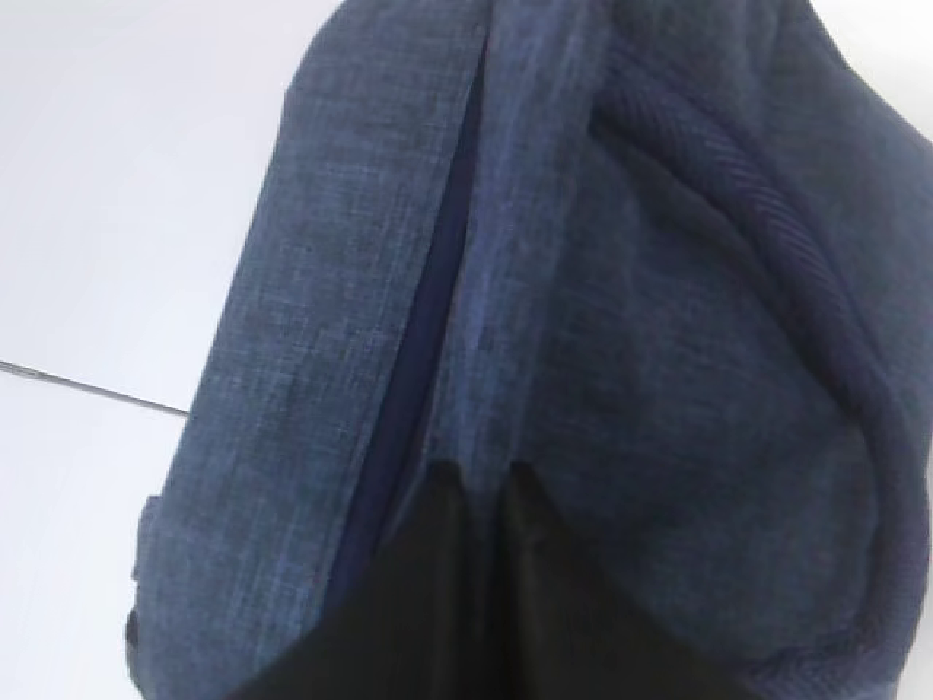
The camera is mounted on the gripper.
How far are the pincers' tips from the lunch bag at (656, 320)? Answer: Approx. 49 millimeters.
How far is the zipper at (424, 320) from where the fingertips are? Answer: Approx. 38 millimeters.
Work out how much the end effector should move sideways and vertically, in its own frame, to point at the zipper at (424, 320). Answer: Left 9 millimeters, then up 37 millimeters.
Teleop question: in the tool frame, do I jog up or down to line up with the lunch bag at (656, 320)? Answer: Up.
